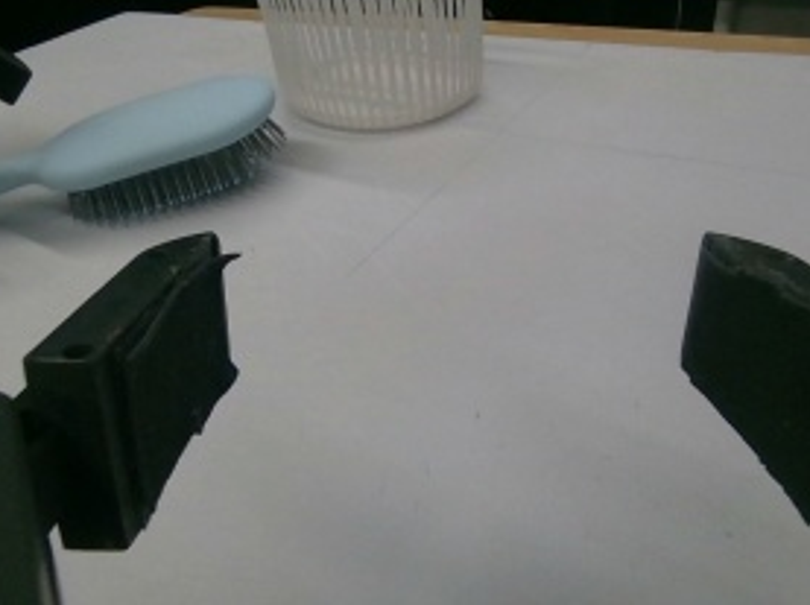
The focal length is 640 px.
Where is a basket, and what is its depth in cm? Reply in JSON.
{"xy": [366, 27], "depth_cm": 31.3}
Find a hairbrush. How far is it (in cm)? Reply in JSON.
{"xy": [57, 165], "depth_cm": 28.2}
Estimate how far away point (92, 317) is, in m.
0.072
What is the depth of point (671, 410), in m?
0.177
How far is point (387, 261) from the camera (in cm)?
25.1
